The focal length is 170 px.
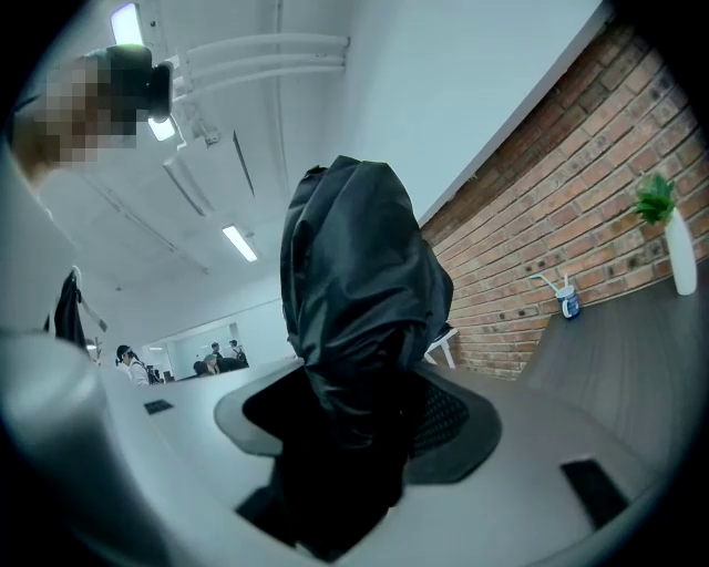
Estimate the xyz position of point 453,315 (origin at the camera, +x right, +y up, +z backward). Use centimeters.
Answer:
(65.5, -24.6, -99.9)

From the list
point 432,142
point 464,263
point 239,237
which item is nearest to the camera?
point 432,142

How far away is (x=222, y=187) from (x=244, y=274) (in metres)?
2.834

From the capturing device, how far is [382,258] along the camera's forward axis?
0.076 meters

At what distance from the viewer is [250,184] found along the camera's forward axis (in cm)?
168.6

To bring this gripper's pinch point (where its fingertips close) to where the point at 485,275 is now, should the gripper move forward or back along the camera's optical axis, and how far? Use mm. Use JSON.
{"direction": "forward", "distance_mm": 617}

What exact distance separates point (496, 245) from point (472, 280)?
246 millimetres

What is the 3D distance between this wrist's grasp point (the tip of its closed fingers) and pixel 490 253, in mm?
883

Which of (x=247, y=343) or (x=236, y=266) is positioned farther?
(x=236, y=266)

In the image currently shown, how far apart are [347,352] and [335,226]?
0.190 feet

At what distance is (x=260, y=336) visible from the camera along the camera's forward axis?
351.0 centimetres

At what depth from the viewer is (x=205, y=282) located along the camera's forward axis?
3358mm

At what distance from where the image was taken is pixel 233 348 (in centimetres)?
333.5

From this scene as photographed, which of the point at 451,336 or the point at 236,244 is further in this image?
the point at 236,244

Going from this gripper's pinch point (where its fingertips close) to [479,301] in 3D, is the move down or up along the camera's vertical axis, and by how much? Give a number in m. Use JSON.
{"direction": "down", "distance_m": 0.079}

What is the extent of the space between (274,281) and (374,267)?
443.1cm

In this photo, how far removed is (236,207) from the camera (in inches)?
72.37

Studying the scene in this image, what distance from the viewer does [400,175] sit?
87.9 centimetres

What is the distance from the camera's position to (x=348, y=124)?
111.2 cm

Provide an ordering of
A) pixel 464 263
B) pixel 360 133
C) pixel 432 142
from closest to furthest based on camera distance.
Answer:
pixel 432 142 → pixel 464 263 → pixel 360 133

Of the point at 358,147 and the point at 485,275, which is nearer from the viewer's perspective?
the point at 485,275

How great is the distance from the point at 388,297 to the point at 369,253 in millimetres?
22

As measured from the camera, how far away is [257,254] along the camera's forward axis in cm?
349.6

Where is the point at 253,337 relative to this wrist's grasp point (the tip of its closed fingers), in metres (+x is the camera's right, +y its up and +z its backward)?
(-2.381, -1.339, -3.341)

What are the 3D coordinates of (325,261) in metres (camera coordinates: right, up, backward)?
(-0.014, 0.008, -0.077)

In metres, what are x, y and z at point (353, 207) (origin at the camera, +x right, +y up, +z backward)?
(0.000, 0.034, -0.076)

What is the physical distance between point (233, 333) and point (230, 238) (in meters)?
2.461
